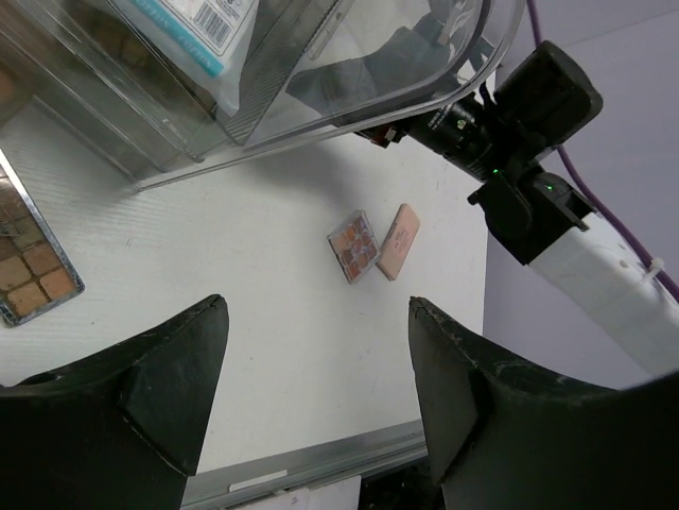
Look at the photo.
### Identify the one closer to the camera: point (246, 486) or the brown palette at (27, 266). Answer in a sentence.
The closer one is the brown palette at (27, 266).

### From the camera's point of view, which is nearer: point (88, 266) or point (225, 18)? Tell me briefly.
Point (225, 18), it seems.

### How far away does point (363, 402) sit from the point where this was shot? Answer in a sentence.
It's roughly 21.6in from the lens.

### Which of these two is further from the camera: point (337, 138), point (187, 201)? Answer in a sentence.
Point (337, 138) is further.

